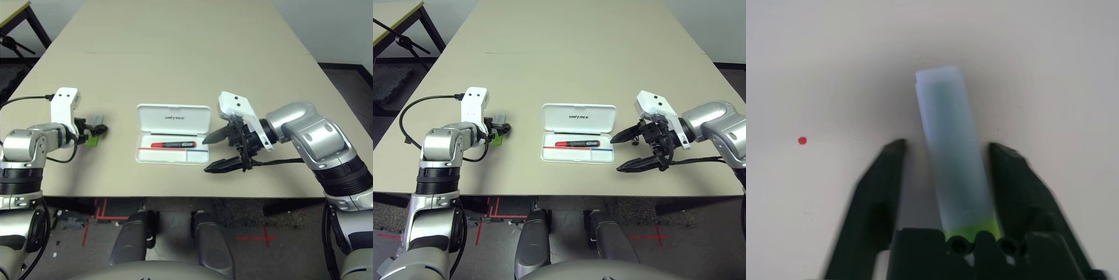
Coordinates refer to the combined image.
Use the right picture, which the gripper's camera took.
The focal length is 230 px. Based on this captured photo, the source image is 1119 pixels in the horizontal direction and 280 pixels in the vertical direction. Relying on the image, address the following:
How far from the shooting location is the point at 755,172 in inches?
4.48

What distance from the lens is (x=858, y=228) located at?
0.066 metres

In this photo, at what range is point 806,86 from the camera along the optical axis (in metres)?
0.117

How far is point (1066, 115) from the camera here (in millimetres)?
115

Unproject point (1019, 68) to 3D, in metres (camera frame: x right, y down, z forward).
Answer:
(0.045, -0.038, 0.118)

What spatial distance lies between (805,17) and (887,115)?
71 millimetres

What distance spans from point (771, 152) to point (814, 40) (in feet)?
0.204

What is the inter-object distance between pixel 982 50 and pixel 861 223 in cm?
10.0

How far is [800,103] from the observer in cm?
11.6

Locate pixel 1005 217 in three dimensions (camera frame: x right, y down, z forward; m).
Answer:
(0.029, 0.030, 0.091)

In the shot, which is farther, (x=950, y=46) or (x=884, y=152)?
(x=950, y=46)

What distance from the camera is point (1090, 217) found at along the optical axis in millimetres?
109

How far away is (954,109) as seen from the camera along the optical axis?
0.370ft

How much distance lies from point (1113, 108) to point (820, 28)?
0.516 feet

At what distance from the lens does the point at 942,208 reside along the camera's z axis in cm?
10.5
